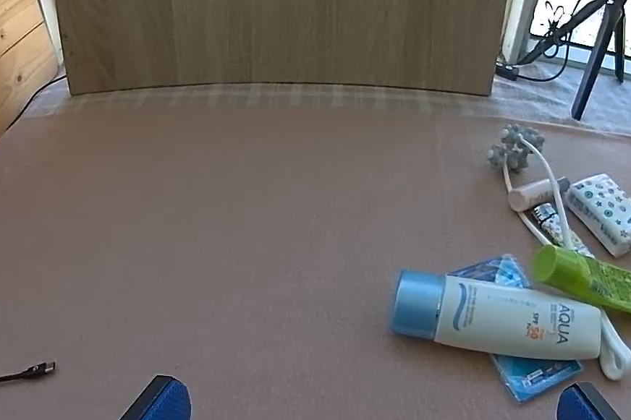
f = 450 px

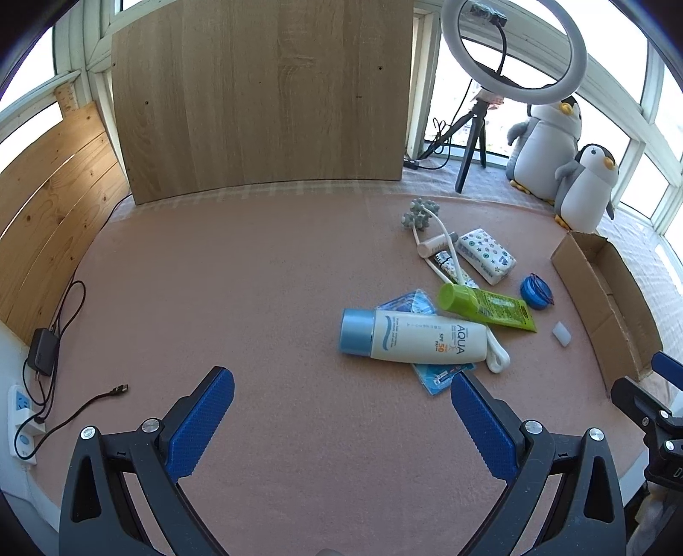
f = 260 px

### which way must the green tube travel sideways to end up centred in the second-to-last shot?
left

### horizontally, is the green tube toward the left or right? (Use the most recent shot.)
right

